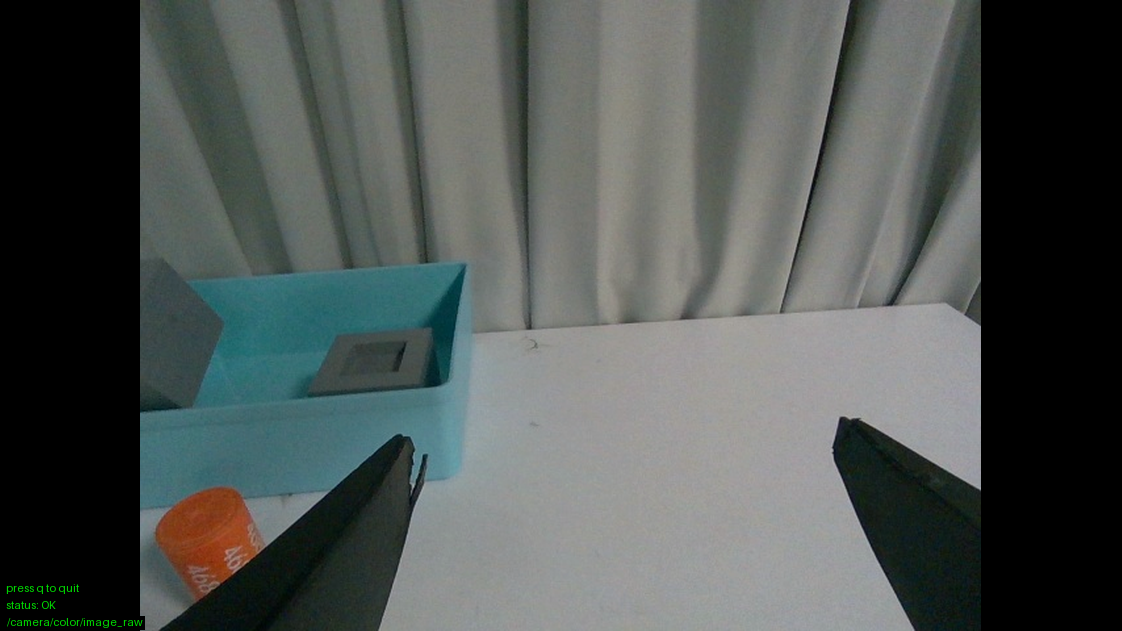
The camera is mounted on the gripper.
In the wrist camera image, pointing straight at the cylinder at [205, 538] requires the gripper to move down.
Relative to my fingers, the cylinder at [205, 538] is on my left.
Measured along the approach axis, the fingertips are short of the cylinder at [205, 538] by twelve centimetres.
